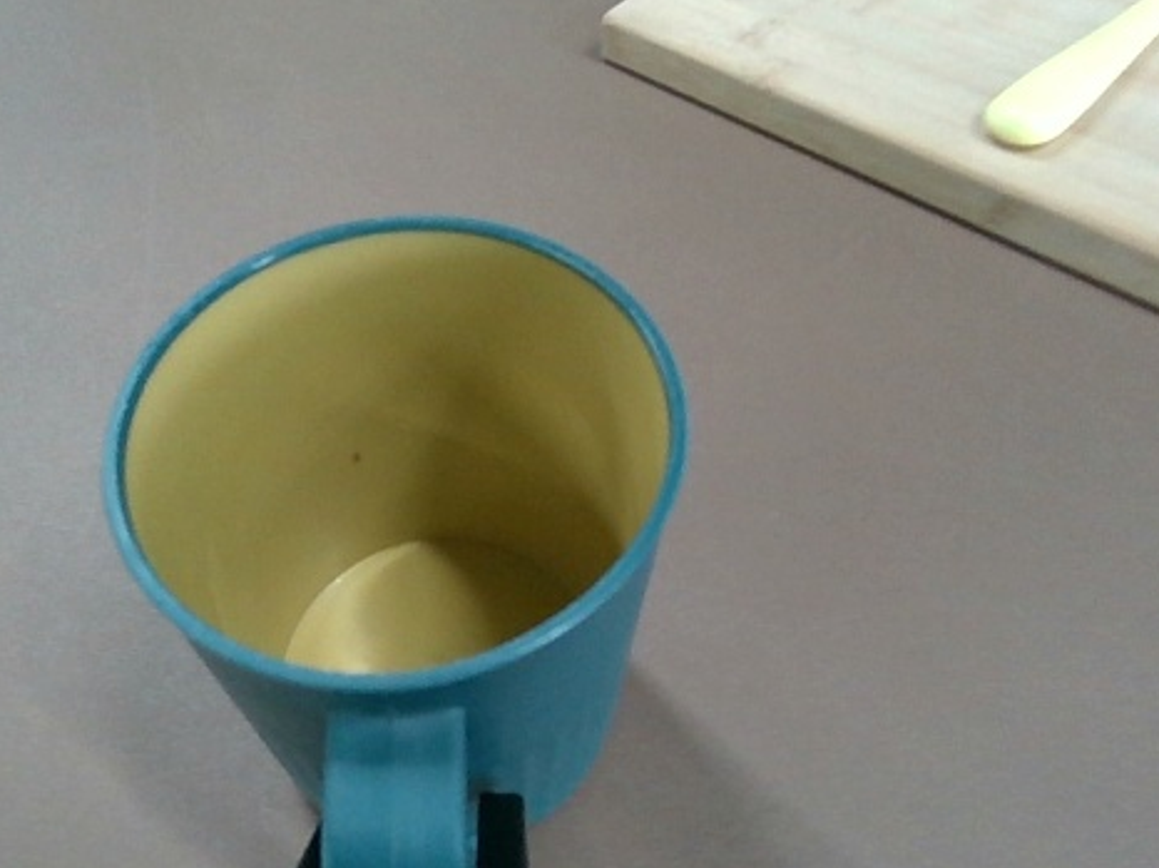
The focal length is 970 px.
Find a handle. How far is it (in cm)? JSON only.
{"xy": [394, 799], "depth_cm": 11.5}
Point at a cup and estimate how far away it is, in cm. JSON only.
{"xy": [394, 456], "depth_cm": 19.3}
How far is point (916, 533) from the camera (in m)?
0.23
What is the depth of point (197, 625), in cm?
11.9
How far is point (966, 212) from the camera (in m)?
0.29
